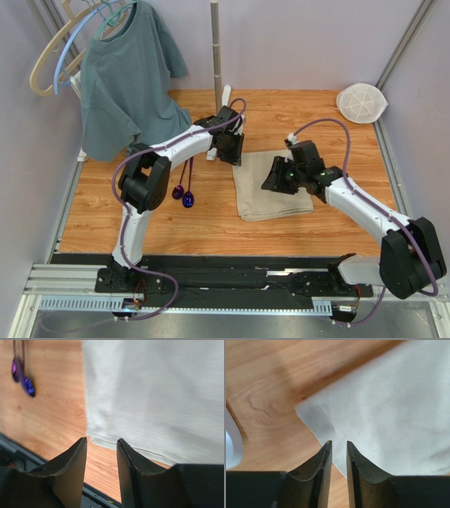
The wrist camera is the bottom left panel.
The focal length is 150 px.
the utensils at [22, 377] lateral displacement = Left: 6.7 inches
TCP to the napkin at [171, 392] along tool axis = 2.7 inches
the utensils at [22, 377] range from camera = 12.7 inches
lateral move to align with the napkin at [171, 392] = Right: 3.5 inches
